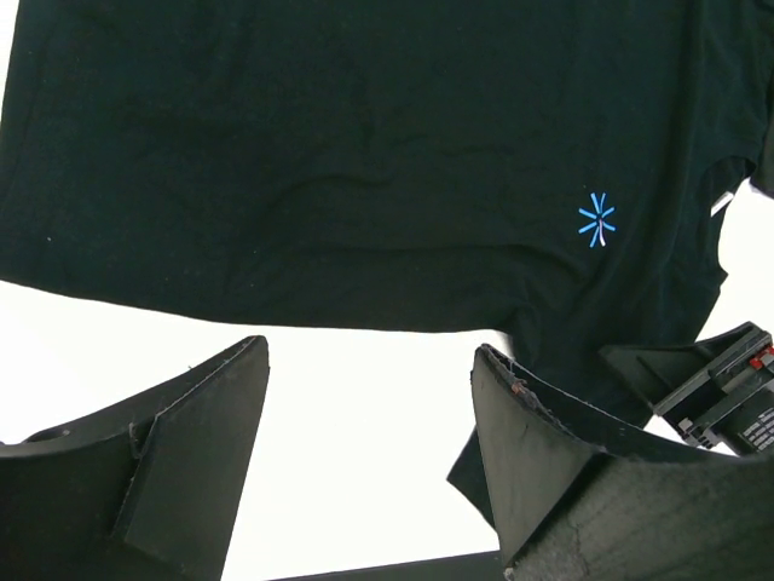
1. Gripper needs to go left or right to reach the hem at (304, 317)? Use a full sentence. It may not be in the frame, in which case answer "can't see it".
The lateral correction needed for the hem at (304, 317) is to the left.
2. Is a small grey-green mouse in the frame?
no
